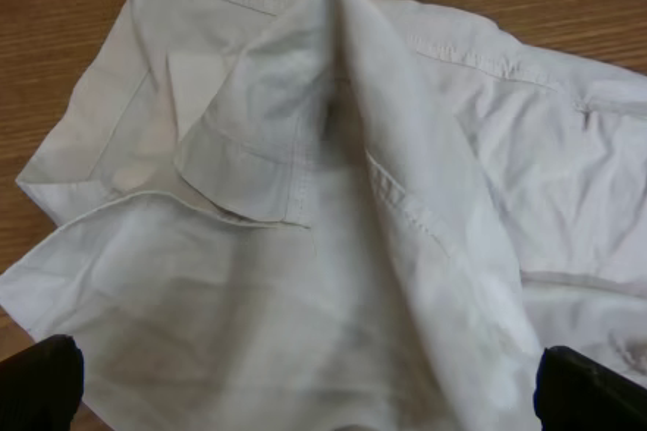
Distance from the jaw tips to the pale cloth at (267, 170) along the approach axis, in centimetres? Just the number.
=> 16.2
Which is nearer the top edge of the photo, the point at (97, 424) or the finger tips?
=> the finger tips
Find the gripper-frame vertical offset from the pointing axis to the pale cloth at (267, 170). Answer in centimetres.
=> down 2.8
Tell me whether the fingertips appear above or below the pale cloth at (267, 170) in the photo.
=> below
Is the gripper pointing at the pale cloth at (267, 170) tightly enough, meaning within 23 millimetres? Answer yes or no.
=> no
